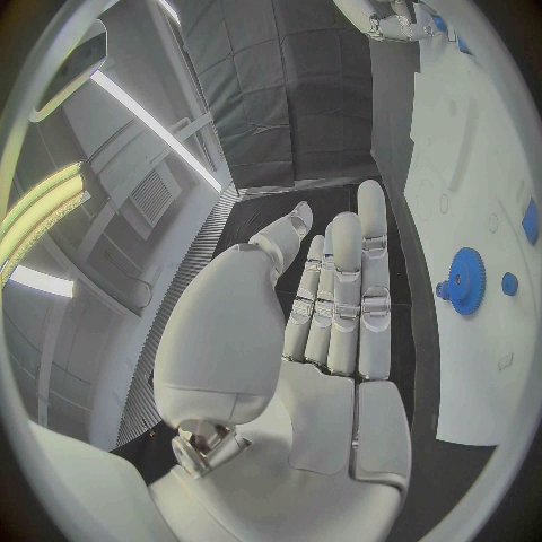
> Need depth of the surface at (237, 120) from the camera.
around 3.2 ft
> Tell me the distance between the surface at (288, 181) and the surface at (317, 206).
around 1.2 ft
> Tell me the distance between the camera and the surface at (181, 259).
around 6.2 ft
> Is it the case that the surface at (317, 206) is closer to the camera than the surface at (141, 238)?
yep
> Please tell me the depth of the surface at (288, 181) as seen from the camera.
around 4.5 ft
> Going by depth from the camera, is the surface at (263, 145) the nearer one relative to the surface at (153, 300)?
yep
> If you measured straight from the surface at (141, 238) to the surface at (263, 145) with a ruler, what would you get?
around 7.2 ft
